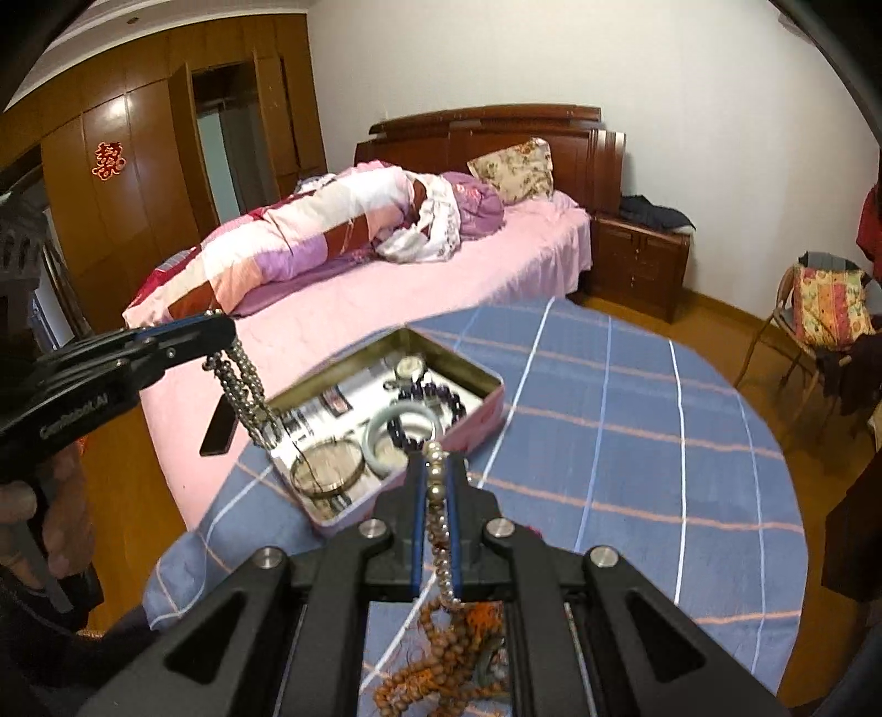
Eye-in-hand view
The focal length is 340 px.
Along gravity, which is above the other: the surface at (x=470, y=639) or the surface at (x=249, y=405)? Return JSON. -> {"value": "surface at (x=249, y=405)"}
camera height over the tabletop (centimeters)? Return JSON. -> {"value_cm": 24.7}
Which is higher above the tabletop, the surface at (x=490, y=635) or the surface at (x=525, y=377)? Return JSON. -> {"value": "surface at (x=490, y=635)"}
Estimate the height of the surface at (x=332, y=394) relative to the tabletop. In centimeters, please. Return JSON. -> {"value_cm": 1.6}
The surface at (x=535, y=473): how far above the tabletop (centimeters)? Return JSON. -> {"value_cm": 0.0}
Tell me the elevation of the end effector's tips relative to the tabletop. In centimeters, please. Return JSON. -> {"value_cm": 13.4}
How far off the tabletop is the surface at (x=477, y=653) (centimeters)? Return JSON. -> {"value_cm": 2.1}
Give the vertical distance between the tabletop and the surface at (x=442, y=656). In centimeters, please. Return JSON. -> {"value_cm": 2.5}
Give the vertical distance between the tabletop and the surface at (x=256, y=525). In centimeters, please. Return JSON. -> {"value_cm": 1.6}
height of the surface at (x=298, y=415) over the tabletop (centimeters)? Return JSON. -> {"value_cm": 2.0}
